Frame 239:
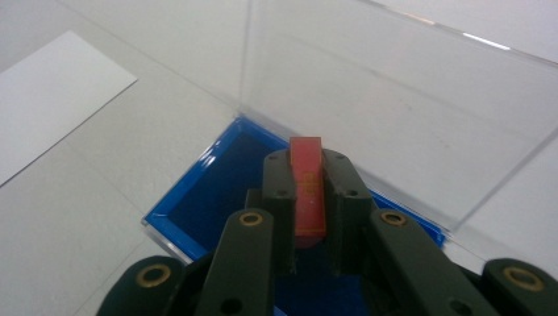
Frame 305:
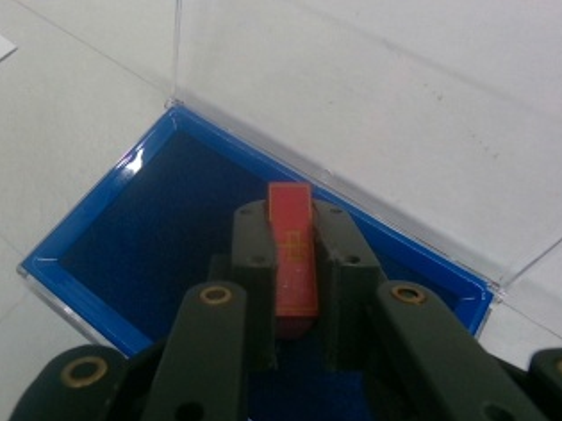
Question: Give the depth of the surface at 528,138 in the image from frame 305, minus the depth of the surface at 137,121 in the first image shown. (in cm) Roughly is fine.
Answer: -4 centimetres

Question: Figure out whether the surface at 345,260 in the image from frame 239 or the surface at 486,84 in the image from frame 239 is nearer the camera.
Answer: the surface at 345,260 in the image from frame 239

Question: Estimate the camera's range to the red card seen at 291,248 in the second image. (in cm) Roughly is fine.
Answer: about 9 centimetres

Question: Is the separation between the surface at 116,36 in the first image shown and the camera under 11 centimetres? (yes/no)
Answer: no

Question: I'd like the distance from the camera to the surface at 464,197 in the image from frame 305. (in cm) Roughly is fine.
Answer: about 16 centimetres

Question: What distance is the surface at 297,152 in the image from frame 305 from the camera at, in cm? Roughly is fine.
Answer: about 16 centimetres

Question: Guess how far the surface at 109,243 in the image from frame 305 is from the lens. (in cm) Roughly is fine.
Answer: about 13 centimetres

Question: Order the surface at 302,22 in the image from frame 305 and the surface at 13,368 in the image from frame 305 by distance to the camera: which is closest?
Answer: the surface at 13,368 in the image from frame 305

